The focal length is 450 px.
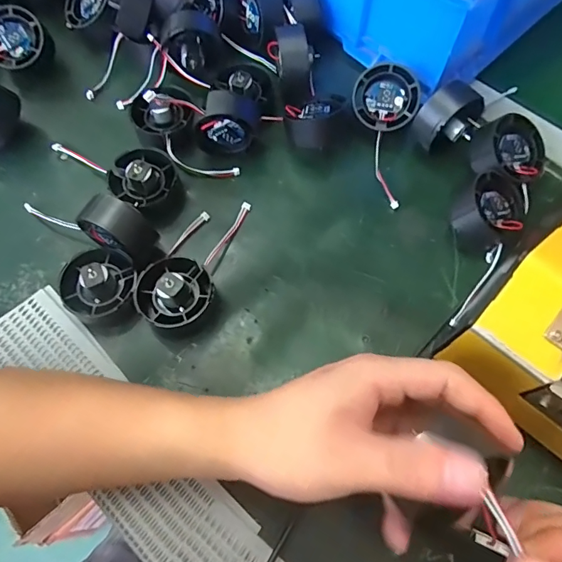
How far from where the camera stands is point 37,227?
0.35m

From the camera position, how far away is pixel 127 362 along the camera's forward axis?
308 mm

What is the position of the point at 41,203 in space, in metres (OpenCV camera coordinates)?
(-0.192, -0.062, 0.362)

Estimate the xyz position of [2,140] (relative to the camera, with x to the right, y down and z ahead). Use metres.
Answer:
(-0.225, -0.114, 0.365)

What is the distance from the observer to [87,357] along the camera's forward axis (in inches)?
12.32

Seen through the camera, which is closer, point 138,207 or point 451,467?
point 451,467

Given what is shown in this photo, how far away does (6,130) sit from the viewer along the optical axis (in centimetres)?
36.4

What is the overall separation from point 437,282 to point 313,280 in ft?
0.30

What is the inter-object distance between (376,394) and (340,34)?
338 millimetres

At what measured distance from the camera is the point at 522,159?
343 millimetres

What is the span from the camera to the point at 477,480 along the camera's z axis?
16.8 cm

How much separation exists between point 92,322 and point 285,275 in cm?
14.1

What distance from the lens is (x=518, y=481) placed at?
0.921 ft

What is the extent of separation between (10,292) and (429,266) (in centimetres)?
31.2

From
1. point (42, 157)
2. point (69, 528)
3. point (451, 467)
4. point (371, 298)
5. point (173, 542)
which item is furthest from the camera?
point (69, 528)

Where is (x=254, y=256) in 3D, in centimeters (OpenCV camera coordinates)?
(-2.0, -1.8, 34.1)

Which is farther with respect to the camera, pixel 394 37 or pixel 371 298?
pixel 394 37

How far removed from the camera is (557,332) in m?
0.23

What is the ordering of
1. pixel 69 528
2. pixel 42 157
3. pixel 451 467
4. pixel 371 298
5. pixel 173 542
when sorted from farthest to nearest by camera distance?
pixel 69 528
pixel 42 157
pixel 371 298
pixel 173 542
pixel 451 467

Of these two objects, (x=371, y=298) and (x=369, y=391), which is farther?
(x=371, y=298)

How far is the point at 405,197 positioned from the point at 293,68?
0.14 meters

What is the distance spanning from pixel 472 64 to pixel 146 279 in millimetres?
330

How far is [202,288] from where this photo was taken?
31.7 cm
